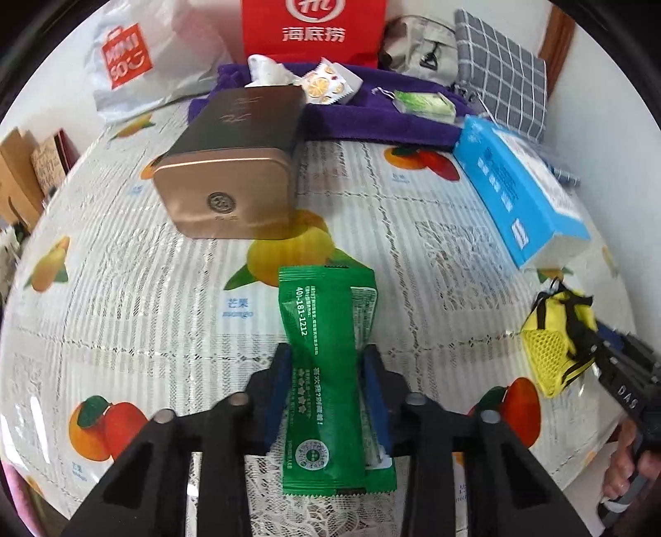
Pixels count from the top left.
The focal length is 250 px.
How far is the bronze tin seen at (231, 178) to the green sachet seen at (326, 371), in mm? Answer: 106
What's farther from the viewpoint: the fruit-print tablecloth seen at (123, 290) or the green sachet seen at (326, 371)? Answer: fruit-print tablecloth
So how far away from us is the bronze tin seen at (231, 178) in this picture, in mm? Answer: 115
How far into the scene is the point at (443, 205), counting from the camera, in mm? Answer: 195
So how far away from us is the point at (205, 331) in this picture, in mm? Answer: 128
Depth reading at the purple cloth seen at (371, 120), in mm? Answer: 202
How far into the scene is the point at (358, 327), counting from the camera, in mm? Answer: 123
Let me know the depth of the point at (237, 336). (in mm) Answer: 129
